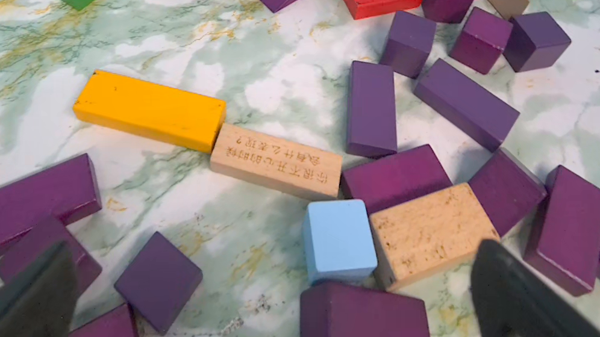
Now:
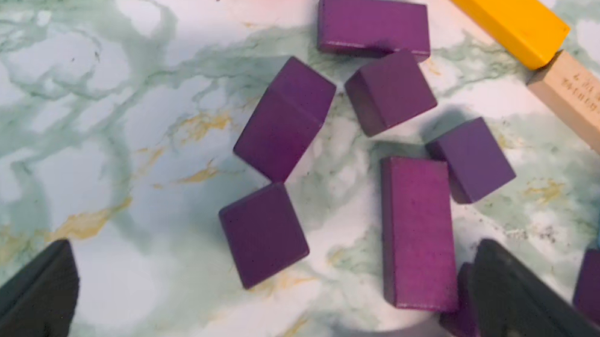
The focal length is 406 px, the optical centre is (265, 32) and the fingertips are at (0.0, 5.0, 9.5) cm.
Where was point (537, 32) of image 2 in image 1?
[197, 121]
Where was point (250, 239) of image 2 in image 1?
out of view
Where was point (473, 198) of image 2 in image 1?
[163, 325]
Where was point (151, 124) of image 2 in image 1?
out of view
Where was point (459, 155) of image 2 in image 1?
[137, 288]
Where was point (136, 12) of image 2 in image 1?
out of view
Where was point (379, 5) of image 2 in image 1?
[35, 179]
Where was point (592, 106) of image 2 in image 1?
[257, 158]
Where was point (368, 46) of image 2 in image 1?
[28, 227]
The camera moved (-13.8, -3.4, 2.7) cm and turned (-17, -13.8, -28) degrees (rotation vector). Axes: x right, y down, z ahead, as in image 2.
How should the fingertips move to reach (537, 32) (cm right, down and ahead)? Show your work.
In image 1: (197, 121)
Lens distortion: small
Corrected for the turn = (197, 121) rotated by (17, 13.8, 28) degrees = (289, -15)
Parallax in x = 289 - 537 = -248 px
Pixels from centre = 289 - 265 = 24 px
Depth = (focal length × move right - pixels from centre × move ahead) / parallax = (406 × (-13.8) - 24 × 2.7) / (-248) = (-5602.8 - 64.8) / (-248) = -5667.6 / (-248) = 22.9 cm
Right of the camera = (x - centre x) × depth / focal length = (537 - 265) × 22.9 / 406 = 15.3 cm
Down from the camera = (y - centre y) × depth / focal length = (32 - 32) × 22.9 / 406 = 0.0 cm
Offset = (right, down, depth) - fingertips = (15.3, 0.0, 22.9) - (0.0, 5.0, 9.5) = (15.3, -5.0, 13.4) cm
Would the fingertips close on that exact spot? no
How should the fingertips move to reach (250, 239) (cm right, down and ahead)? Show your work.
In image 1: out of view, so can't triangulate
Depth by eye ≈ 16.3 cm
Right of the camera ≈ -0.6 cm
Down from the camera ≈ 7.8 cm
Offset = (right, down, depth) - fingertips = (-0.6, 7.8, 16.3) - (0.0, 5.0, 9.5) = (-0.6, 2.8, 6.8) cm
Would the fingertips close on that exact spot? no
